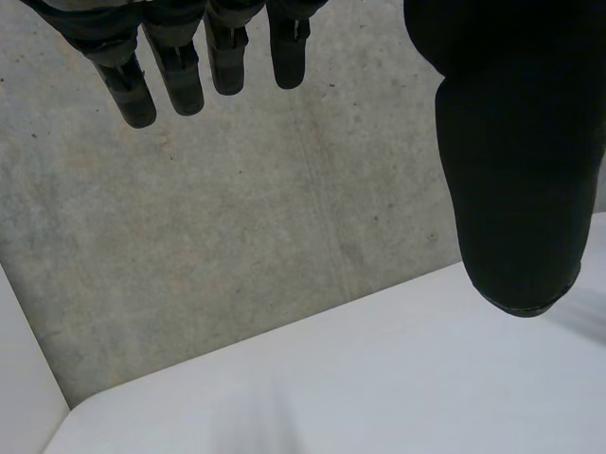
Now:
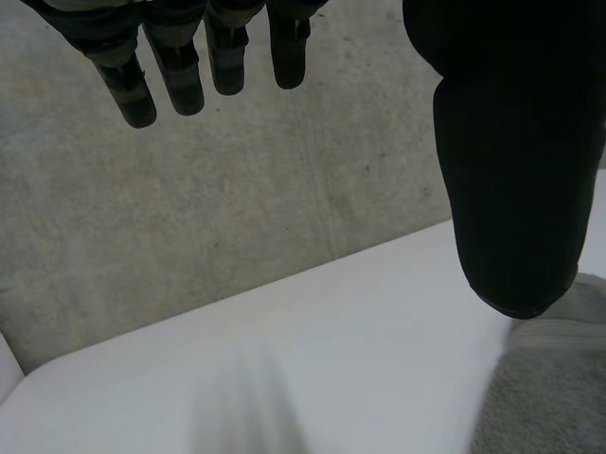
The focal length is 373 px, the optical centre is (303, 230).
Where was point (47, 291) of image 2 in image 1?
[90, 334]
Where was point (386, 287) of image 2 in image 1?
[392, 334]
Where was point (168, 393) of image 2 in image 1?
[197, 434]
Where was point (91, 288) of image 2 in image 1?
[128, 331]
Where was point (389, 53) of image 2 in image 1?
[394, 114]
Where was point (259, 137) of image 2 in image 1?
[277, 194]
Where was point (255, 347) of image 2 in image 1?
[273, 391]
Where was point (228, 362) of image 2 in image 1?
[249, 405]
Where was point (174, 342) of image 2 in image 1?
[201, 383]
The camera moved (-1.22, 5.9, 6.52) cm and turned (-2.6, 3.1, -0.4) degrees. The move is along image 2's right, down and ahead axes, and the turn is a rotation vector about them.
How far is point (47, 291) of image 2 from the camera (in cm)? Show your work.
Match in image 1: (90, 334)
Lens distortion: small
With the camera's turn undone = (90, 334) rotated by (2.6, -3.1, 0.4) degrees = (64, 318)
Shift in y = 318 - 291 = 27 px
Pixels from centre = 318 - 230 = 88 px
Depth = (focal length × move down - pixels from centre × move ahead) / shift = (373 × 5.9 - 88 × 6.52) / 27 = (2200.7 - 573.76) / 27 = 1626.94 / 27 = 60.3 cm
